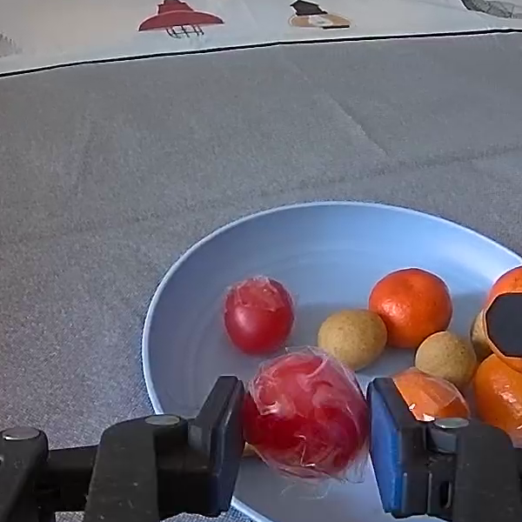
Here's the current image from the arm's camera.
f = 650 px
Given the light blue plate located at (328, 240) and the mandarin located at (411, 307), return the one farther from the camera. the light blue plate
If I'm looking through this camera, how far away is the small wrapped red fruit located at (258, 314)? about 27 centimetres
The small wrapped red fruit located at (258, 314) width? about 3 centimetres
